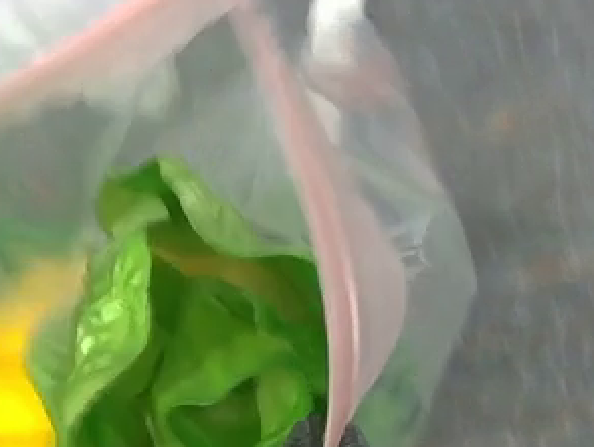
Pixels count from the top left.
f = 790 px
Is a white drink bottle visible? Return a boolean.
False
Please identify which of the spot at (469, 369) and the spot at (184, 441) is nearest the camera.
spot at (184, 441)
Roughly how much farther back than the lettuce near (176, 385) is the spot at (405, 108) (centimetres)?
31.8
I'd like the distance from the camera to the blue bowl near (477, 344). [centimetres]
No blue bowl in this image
